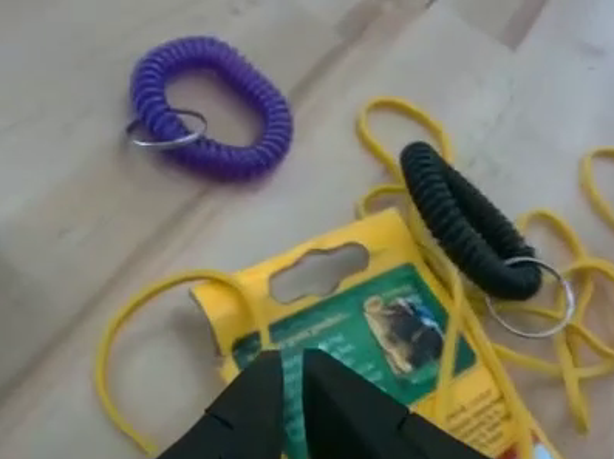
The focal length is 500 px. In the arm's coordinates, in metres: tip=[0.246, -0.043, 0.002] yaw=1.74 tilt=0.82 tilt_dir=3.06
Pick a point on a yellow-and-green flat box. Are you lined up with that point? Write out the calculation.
Yellow-and-green flat box: pixel (384, 345)
Going straight down, the gripper lands at: (267, 387)
Offset right in the image ≈ 0.028 m
Offset up in the image ≈ 0.010 m
Image right, in the arm's axes = (cos(yaw), sin(yaw)) = (cos(1.74), sin(1.74)) = (-0.168, 0.986)
Image up, in the arm's axes = (-sin(yaw), cos(yaw)) = (-0.986, -0.168)
Move = offset right · image right + offset up · image up = 0.028 · (-0.168, 0.986) + 0.010 · (-0.986, -0.168) = (-0.015, 0.026) m
Target = tip + move = (0.246, -0.043) + (-0.015, 0.026) = (0.231, -0.017) m
Length of the move = √((-0.015)² + 0.026²) = 0.030 m
Lined up (within 0.02 m)? 0.030 ≥ 0.02, so no
